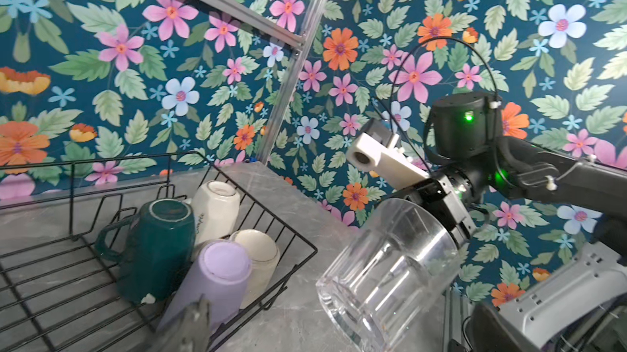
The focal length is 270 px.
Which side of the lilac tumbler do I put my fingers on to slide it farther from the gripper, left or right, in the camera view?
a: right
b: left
a: right
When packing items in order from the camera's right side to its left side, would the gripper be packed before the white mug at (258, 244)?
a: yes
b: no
a: yes
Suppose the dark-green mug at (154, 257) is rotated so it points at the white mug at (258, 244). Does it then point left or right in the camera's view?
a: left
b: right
b: right
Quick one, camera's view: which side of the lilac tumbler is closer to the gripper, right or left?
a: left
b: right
b: right
